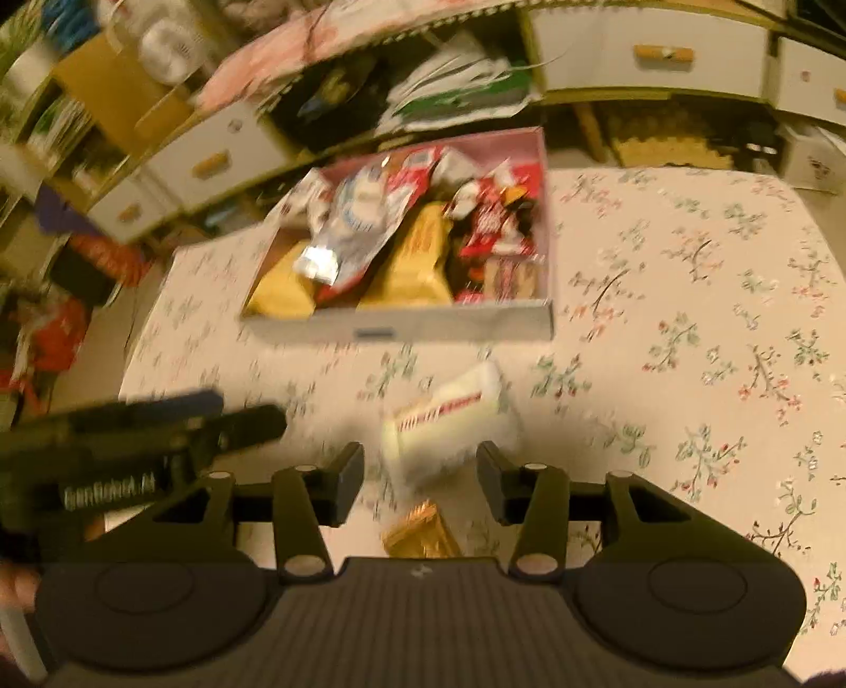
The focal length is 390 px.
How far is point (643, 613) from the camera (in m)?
0.040
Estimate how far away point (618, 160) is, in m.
0.696
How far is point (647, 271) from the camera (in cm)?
24.9
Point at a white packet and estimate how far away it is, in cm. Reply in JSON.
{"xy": [430, 438], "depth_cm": 23.3}
